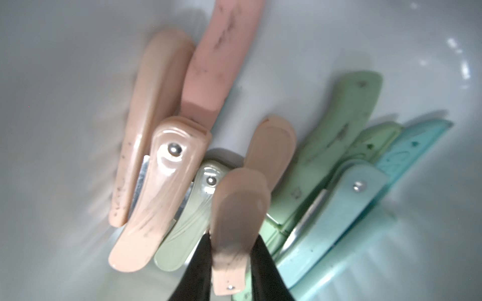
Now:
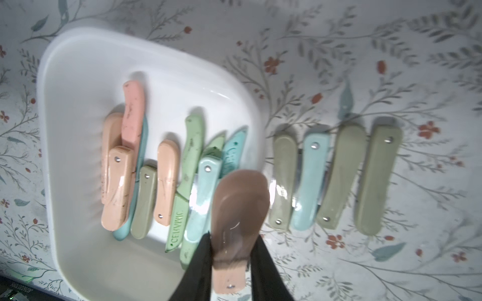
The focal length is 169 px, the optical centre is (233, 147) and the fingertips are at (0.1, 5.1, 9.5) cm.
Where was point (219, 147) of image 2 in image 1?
[379, 146]
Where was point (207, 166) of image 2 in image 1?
[361, 181]
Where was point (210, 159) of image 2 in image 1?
[369, 170]
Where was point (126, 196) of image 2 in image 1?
[172, 220]
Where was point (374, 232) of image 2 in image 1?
out of view
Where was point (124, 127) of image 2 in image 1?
[199, 71]
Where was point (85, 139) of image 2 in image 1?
[101, 92]
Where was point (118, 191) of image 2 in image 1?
[160, 212]
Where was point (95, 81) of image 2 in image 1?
out of view
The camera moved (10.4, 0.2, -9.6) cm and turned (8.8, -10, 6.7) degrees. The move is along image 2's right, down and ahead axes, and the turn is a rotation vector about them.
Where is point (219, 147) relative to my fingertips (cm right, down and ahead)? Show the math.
Same point in image 1: (379, 146)
Lens distortion: small
Without the rotation = (379, 146) rotated by (-8.8, 10, -6.7) degrees = (441, 152)
Parallax in x = 441 - 219 = 222 px
Pixels from centre = 441 - 233 = 208 px
Depth = (focal length * move right - pixels from centre * move ahead) / parallax = (169 * 10.4 - 208 * (-9.6)) / 222 = (1757.6 - (-1996.8)) / 222 = 3754.4 / 222 = 16.9 cm
Right of the camera = (x - centre x) * depth / focal length = (219 - 233) * 16.9 / 169 = -1.4 cm
Down from the camera = (y - centre y) * depth / focal length = (147 - 147) * 16.9 / 169 = 0.0 cm
Offset = (right, down, depth) - fingertips = (-1.4, 0.0, 16.9) - (0.1, 5.1, 9.5) = (-1.5, -5.1, 7.4) cm
Between the fingers? no
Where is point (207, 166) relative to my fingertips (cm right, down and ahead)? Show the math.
Same point in image 1: (361, 181)
Lens distortion: small
Without the rotation = (361, 181) rotated by (-8.8, 10, -6.7) degrees = (428, 197)
Parallax in x = 428 - 207 = 221 px
Pixels from centre = 428 - 233 = 195 px
Depth = (focal length * move right - pixels from centre * move ahead) / parallax = (169 * 10.4 - 195 * (-9.6)) / 221 = (1757.6 - (-1872)) / 221 = 3629.6 / 221 = 16.4 cm
Right of the camera = (x - centre x) * depth / focal length = (207 - 233) * 16.4 / 169 = -2.5 cm
Down from the camera = (y - centre y) * depth / focal length = (166 - 147) * 16.4 / 169 = 1.8 cm
Offset = (right, down, depth) - fingertips = (-2.5, 1.8, 16.4) - (0.1, 5.1, 9.5) = (-2.6, -3.3, 6.9) cm
Between the fingers? no
